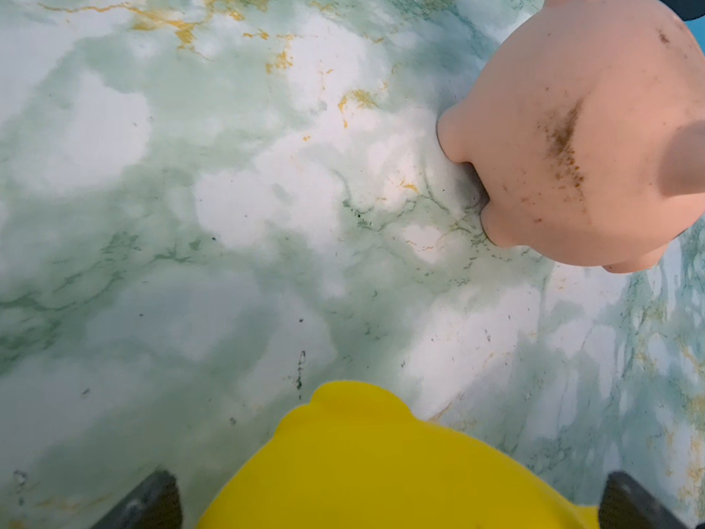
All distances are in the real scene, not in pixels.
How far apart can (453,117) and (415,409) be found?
12.1 cm

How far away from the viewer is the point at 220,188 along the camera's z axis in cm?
14.6

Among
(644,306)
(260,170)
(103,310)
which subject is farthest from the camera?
(644,306)

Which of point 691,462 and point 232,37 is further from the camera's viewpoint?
point 691,462

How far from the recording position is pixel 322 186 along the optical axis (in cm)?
16.8

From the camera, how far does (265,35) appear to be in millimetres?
164

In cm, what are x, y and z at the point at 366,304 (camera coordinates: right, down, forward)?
(0.6, 1.3, 17.1)

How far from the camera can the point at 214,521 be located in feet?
0.269

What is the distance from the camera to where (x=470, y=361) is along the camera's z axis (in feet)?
0.652

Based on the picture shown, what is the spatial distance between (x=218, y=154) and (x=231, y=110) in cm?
1.6

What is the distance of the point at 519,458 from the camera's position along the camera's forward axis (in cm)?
20.8

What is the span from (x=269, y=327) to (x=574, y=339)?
0.186 m

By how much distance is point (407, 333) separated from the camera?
18.1 centimetres

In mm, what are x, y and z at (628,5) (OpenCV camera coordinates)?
(105, -92, 160)

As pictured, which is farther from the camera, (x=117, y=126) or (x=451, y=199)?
(x=451, y=199)

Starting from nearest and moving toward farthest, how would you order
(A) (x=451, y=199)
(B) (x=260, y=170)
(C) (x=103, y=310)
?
(C) (x=103, y=310)
(B) (x=260, y=170)
(A) (x=451, y=199)

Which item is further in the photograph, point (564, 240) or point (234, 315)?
point (564, 240)

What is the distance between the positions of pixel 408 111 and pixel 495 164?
45mm

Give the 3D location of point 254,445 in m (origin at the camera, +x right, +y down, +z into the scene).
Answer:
(-0.028, 0.050, 0.139)

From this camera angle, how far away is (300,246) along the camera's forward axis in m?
0.159

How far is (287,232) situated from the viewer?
0.515 ft

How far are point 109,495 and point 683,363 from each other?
38.6cm

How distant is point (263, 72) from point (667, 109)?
0.475ft
